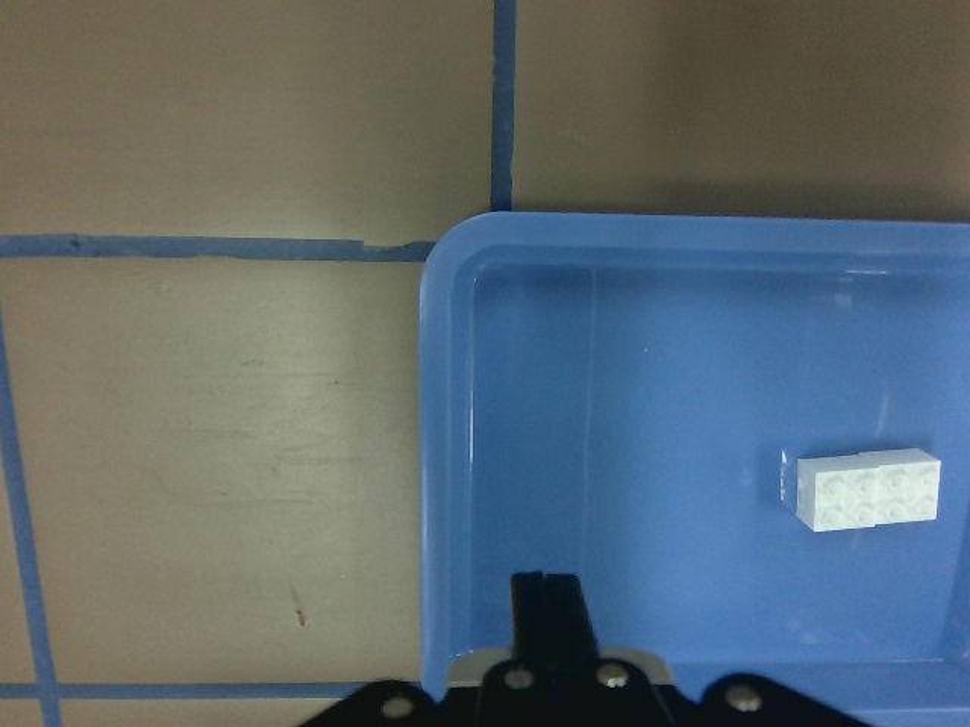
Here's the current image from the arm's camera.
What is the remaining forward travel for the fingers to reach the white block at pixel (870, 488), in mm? 187
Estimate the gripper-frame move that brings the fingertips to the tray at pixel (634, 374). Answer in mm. right: 58, up: 32 and forward: 193
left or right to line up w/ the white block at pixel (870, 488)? right
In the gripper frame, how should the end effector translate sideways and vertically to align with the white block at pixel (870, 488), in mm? right: 175 and down: 24
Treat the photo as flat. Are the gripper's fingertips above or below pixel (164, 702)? Above.
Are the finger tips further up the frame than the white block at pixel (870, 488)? No.
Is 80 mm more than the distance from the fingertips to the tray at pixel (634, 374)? No.
